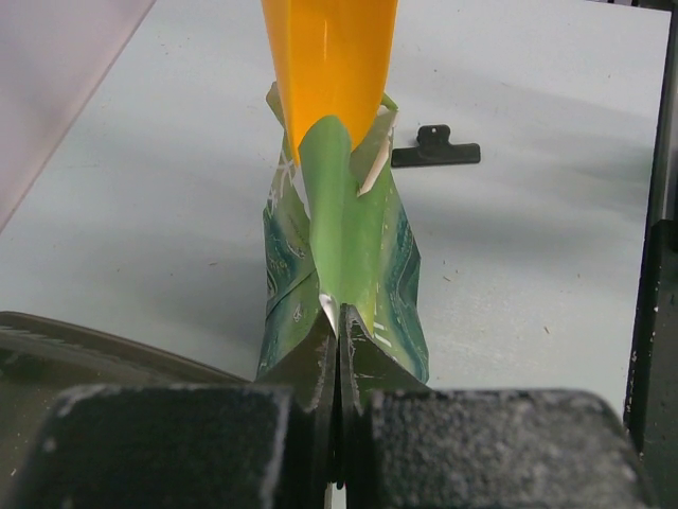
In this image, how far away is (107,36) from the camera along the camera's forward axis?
1.910 feet

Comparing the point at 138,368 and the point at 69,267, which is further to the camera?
the point at 69,267

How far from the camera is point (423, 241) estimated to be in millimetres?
443

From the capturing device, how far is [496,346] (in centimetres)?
39.8

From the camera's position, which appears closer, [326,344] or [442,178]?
[326,344]

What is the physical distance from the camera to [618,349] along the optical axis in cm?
38.8

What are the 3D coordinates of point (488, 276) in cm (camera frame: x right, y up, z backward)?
(14.7, -1.8, -42.2)

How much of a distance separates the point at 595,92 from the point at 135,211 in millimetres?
562

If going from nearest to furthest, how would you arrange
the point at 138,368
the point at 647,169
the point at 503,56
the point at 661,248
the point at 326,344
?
1. the point at 326,344
2. the point at 138,368
3. the point at 661,248
4. the point at 647,169
5. the point at 503,56

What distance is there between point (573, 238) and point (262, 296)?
0.329 metres

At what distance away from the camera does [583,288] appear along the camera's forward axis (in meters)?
0.410

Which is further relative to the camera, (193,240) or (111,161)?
(111,161)

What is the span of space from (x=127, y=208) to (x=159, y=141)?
0.097 meters

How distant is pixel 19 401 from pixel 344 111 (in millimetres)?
445

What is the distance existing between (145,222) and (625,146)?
1.807ft

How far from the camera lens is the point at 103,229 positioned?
0.481 m

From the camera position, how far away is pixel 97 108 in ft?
1.811

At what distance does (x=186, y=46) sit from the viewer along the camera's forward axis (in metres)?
0.578

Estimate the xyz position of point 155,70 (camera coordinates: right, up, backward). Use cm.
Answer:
(-26.2, 26.0, -56.7)

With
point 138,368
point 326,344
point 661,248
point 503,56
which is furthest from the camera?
point 503,56

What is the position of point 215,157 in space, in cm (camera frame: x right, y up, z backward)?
(-15.7, 12.3, -50.3)

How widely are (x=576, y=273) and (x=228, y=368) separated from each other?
0.361 metres

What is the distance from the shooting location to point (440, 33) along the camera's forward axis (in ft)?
1.773
